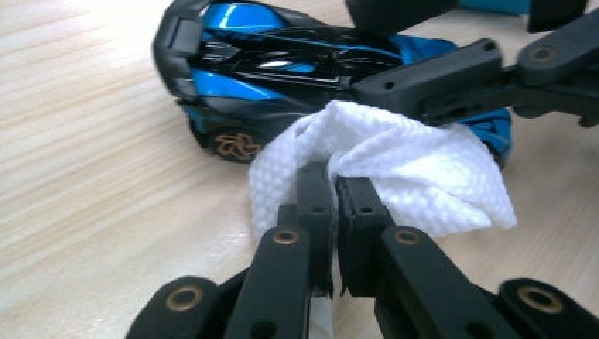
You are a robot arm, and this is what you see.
Question: Tell me whether the spot at (120,72) is closer to the camera than the wipe at (396,161).
(A) Yes
(B) No
Answer: B

Question: Am I right that the spot at (43,184) is closer to the camera than the spot at (537,93), or not?
(A) No
(B) Yes
Answer: A

Question: Could you estimate how far the spot at (174,109) is from the camera?
(A) 6 centimeters
(B) 13 centimeters
Answer: B

Question: Camera-to-spot at (103,247) range?
(A) 2 centimeters
(B) 19 centimeters
(C) 10 centimeters
(D) 5 centimeters
Answer: C

Question: How far away does the spot at (149,76) sit from the point where this was shot?
(A) 13 centimeters
(B) 27 centimeters
Answer: A

